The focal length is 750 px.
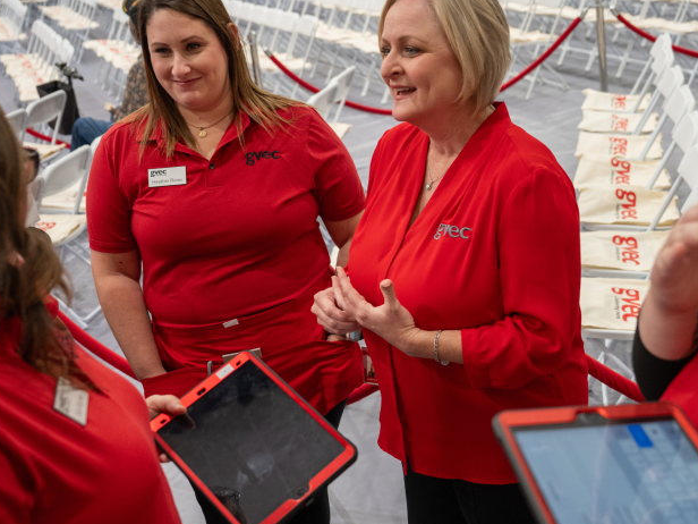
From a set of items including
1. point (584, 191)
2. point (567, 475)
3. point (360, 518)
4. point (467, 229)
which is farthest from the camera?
point (584, 191)

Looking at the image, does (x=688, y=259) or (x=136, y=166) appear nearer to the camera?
(x=688, y=259)

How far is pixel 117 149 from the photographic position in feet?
6.73

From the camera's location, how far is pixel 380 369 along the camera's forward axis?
5.63 feet

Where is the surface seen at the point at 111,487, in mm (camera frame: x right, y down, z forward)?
(-315, 304, 1037)

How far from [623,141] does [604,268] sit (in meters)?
1.87

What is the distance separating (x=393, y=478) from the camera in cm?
309

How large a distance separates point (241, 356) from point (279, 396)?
0.13m

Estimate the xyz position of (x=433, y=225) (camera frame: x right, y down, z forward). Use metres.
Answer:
(0.18, -0.08, 1.59)

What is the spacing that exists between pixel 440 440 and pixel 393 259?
16.4 inches

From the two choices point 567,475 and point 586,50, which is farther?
point 586,50

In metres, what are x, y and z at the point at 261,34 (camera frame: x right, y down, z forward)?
(-1.33, -3.55, 12.14)

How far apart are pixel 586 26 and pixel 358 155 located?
514 cm

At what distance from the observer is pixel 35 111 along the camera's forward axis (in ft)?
19.9

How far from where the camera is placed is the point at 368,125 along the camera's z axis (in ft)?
26.1

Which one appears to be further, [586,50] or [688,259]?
[586,50]

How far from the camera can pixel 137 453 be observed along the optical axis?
3.59 ft

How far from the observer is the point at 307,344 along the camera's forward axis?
81.3 inches

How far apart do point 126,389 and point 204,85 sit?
40.8 inches

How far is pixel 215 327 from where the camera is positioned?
6.58 ft

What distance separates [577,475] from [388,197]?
1.01m

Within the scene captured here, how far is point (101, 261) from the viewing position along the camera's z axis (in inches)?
82.7

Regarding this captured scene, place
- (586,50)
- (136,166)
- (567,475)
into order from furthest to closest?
(586,50), (136,166), (567,475)
